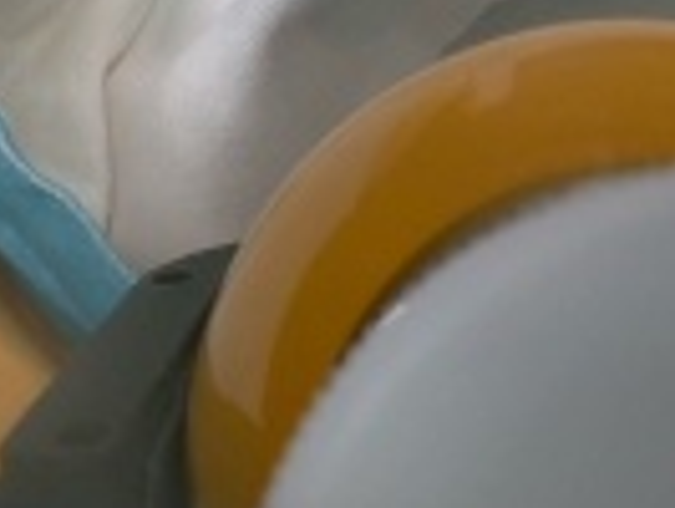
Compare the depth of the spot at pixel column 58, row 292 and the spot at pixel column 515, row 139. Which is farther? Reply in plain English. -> Between the spot at pixel column 58, row 292 and the spot at pixel column 515, row 139, the object deeper in the scene is the spot at pixel column 58, row 292.
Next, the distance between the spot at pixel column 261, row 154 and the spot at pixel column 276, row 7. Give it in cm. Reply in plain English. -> distance from the spot at pixel column 261, row 154 to the spot at pixel column 276, row 7 is roughly 2.3 centimetres
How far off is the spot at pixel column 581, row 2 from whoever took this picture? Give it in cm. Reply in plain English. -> The range from the camera to the spot at pixel column 581, row 2 is 22.8 centimetres.
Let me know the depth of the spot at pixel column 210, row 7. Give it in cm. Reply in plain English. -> Along the camera's viewing axis, the spot at pixel column 210, row 7 is 17.6 centimetres out.
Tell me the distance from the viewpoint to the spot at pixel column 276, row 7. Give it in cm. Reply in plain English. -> The spot at pixel column 276, row 7 appears at a camera distance of 16.1 centimetres.
